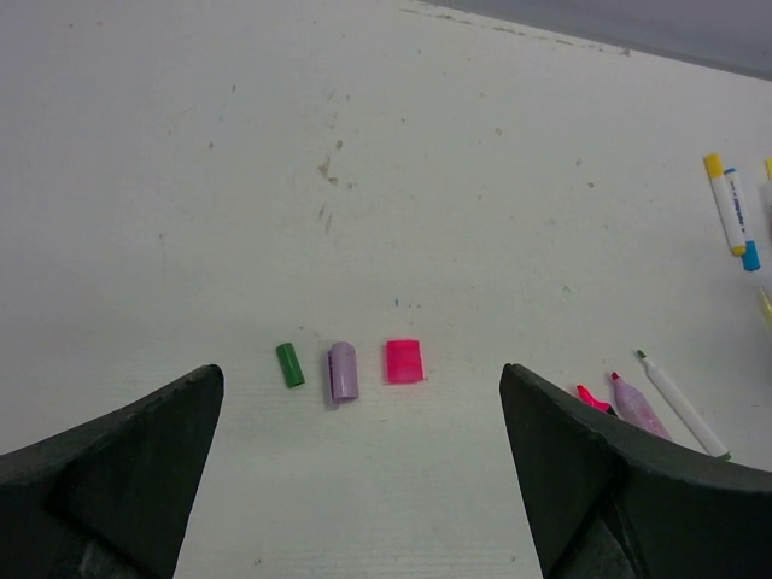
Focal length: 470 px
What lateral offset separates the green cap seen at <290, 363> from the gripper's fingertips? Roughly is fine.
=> Left: 64 millimetres.
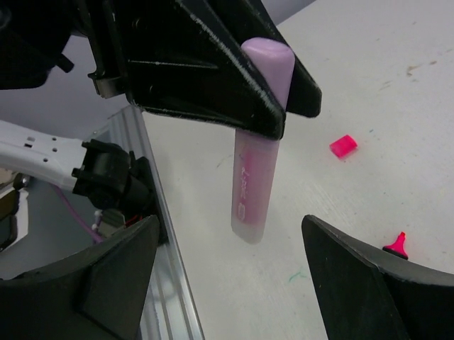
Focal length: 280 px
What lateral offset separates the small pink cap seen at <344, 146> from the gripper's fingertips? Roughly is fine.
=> Right: 165 millimetres.
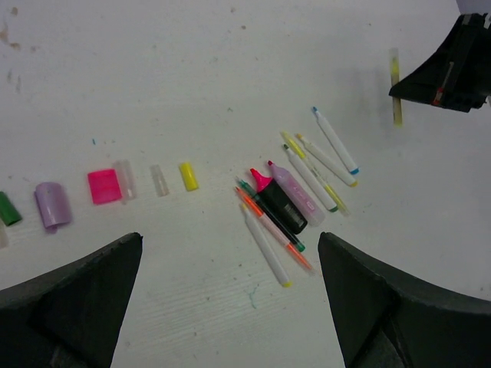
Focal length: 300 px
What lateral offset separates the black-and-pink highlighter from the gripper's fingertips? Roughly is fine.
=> Right: 42 millimetres.
